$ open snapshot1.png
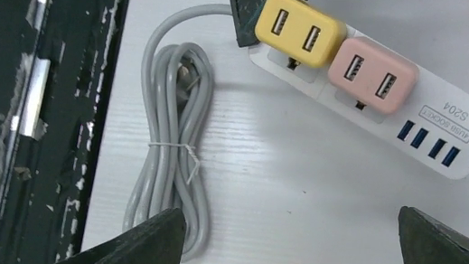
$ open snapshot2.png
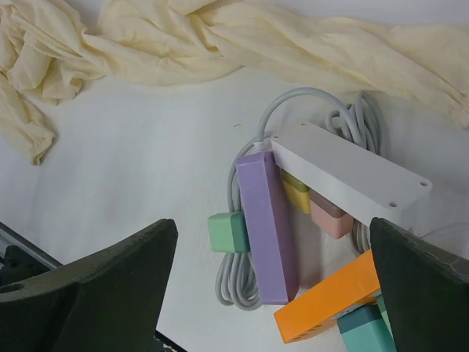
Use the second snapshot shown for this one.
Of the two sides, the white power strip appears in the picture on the right.
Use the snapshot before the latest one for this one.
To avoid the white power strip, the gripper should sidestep left.
